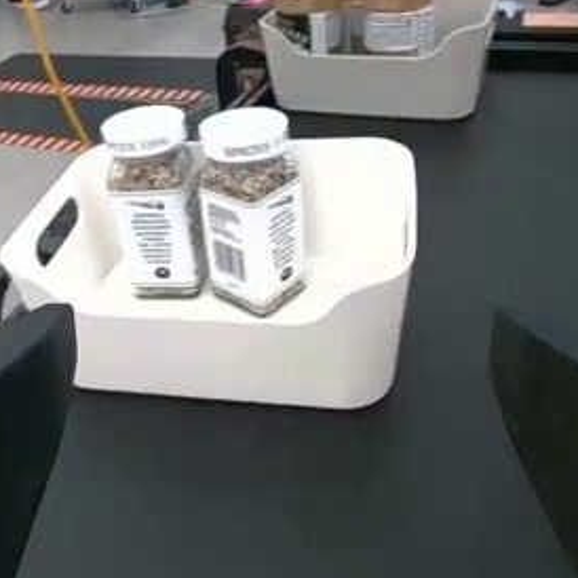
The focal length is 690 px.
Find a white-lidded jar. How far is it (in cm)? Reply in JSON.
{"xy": [249, 176], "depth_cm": 34.3}
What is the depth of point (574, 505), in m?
0.086
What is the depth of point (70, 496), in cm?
30.7
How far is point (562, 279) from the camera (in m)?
0.390
